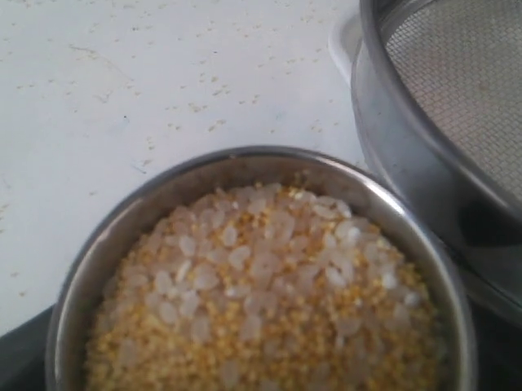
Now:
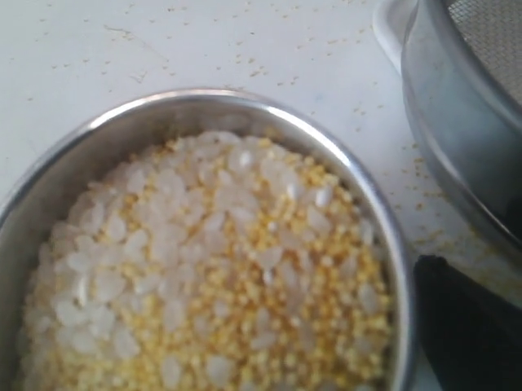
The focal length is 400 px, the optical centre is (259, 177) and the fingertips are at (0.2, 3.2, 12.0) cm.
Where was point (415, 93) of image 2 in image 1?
[362, 113]
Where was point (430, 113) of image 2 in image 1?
[374, 132]
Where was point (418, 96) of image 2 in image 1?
[365, 115]
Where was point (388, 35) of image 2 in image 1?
[341, 55]
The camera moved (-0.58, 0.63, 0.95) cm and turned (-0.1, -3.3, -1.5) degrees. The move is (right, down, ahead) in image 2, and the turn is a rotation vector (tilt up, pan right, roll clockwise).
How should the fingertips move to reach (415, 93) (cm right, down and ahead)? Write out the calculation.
Match in image 1: (362, 113)
Lens distortion: small
Without the rotation = (362, 113) rotated by (0.1, 3.3, 1.5) degrees = (389, 114)
Parallax in x = 389 - 415 = -26 px
Pixels from centre = 389 - 259 = 130 px
Depth = (focal length * move right - pixels from centre * move ahead) / parallax = (400 * (-0.58) - 130 * 0.95) / (-26) = (-232 - 123.5) / (-26) = -355.5 / (-26) = 13.7 cm
Right of the camera = (x - centre x) * depth / focal length = (415 - 259) * 13.7 / 400 = 5.3 cm
Down from the camera = (y - centre y) * depth / focal length = (93 - 177) * 13.7 / 400 = -2.9 cm
From the fingertips = (right, down, depth) - fingertips = (5.3, -2.9, 13.7) - (0.2, 3.2, 12.0) = (5.1, -6.1, 1.7) cm
Would closing now pinch that exact spot? no
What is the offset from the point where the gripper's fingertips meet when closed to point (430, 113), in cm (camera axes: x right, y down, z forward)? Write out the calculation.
Match in image 1: (374, 132)
Lens distortion: small
Without the rotation = (374, 132) rotated by (0.1, 3.3, 1.5) degrees = (401, 134)
Parallax in x = 401 - 430 = -29 px
Pixels from centre = 401 - 259 = 142 px
Depth = (focal length * move right - pixels from centre * move ahead) / parallax = (400 * (-0.58) - 142 * 0.95) / (-29) = (-232 - 134.9) / (-29) = -366.9 / (-29) = 12.7 cm
Right of the camera = (x - centre x) * depth / focal length = (430 - 259) * 12.7 / 400 = 5.4 cm
Down from the camera = (y - centre y) * depth / focal length = (113 - 177) * 12.7 / 400 = -2.0 cm
From the fingertips = (right, down, depth) - fingertips = (5.4, -2.0, 12.7) - (0.2, 3.2, 12.0) = (5.2, -5.2, 0.7) cm
Would closing now pinch that exact spot? no
